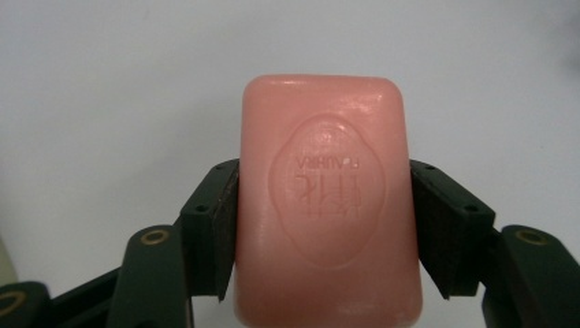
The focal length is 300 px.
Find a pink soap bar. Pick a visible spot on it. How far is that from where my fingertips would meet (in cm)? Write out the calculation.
Where the fingertips would meet: at (315, 183), depth ≈ 11.4 cm
Pink soap bar: at (327, 260), depth ≈ 7.0 cm
Ahead = object depth - fingertip depth = 7.0 - 11.4 = -4.4 cm
Right of the fingertips ≈ -0.1 cm
Down from the fingertips ≈ 1.5 cm
Distance = √(ahead² + right² + down²) = √((-4.4)² + (-0.1)² + 1.5²) = 4.6 cm
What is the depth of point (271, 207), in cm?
7.2
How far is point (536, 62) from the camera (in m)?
0.195
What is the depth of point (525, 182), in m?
0.166
